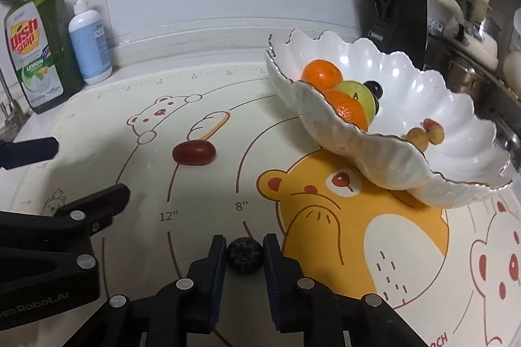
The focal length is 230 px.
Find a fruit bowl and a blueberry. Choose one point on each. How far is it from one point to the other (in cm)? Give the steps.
Fruit bowl: pixel (422, 95), depth ~ 23.0 cm
Blueberry: pixel (244, 255), depth ~ 11.5 cm
Offset across the image ~ 30.4 cm
Depth offset = 23.0 - 11.5 = 11.5 cm
Straight-line distance = sqrt(offset across the image**2 + depth offset**2) = sqrt(30.4**2 + 11.5**2) = 32.5 cm
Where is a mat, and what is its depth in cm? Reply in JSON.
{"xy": [203, 106], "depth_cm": 23.5}
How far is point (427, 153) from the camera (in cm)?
18.4
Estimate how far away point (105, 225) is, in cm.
9.9
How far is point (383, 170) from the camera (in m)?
0.116
